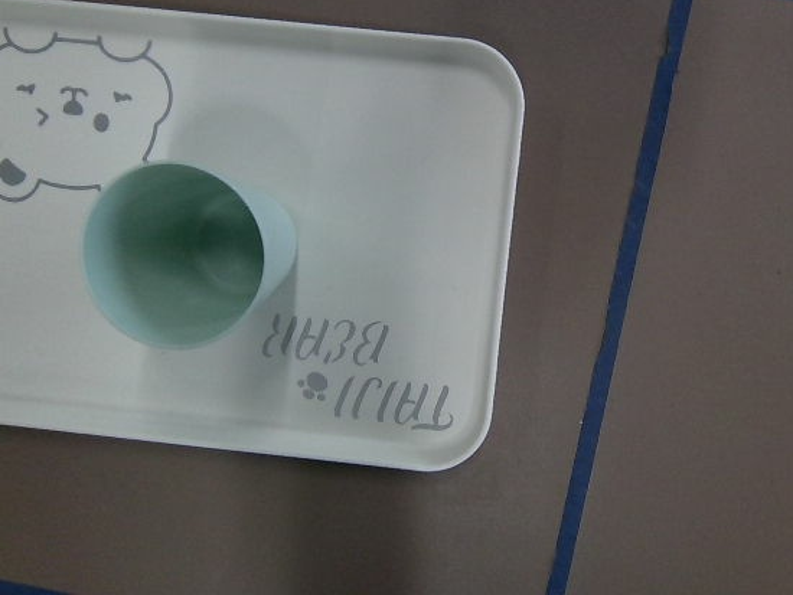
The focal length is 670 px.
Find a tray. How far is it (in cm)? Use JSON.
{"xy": [382, 134], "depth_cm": 34.5}
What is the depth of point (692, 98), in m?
0.34
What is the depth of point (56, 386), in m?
0.36
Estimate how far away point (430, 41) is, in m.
0.34
